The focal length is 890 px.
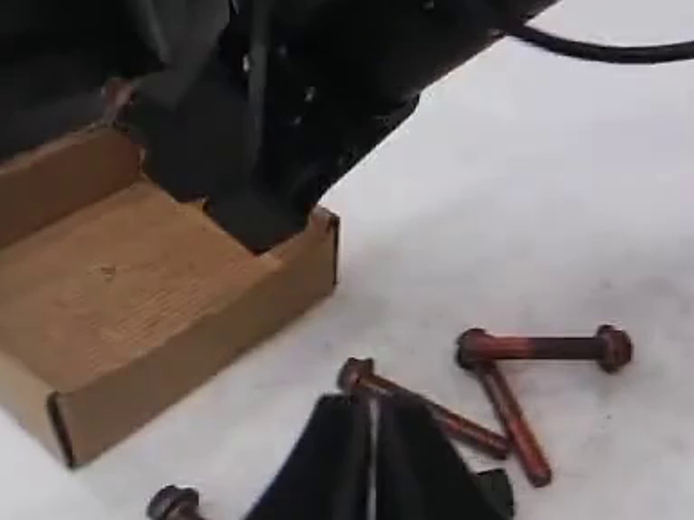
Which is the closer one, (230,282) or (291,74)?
(291,74)

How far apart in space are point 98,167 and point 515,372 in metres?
0.245

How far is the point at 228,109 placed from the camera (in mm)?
268

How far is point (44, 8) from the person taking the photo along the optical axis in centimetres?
227.6

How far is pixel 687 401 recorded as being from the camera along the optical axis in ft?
1.200

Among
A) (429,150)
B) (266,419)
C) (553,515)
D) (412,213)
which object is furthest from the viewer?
(429,150)

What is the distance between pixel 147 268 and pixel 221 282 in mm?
40

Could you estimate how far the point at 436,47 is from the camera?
0.788 feet

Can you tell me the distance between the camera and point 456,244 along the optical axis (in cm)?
45.2

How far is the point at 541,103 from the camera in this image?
57.1 centimetres

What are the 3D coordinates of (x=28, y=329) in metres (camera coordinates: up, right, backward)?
(-0.031, -0.142, -0.404)

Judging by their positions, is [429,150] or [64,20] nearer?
[429,150]

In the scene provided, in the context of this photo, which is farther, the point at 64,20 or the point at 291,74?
the point at 64,20

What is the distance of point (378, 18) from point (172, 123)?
8.2cm

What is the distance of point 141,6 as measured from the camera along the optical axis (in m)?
2.050

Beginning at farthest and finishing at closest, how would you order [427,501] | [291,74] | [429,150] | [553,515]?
[429,150], [553,515], [291,74], [427,501]

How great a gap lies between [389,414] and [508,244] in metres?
0.352

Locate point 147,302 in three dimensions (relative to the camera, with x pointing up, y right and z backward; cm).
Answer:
(-2.0, -9.2, -41.7)

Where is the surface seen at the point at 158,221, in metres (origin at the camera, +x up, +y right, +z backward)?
(0.021, -0.099, -0.469)

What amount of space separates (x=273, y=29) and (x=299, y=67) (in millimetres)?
12

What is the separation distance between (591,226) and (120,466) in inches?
10.34

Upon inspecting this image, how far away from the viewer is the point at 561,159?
0.517 meters

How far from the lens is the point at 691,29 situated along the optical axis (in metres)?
0.658
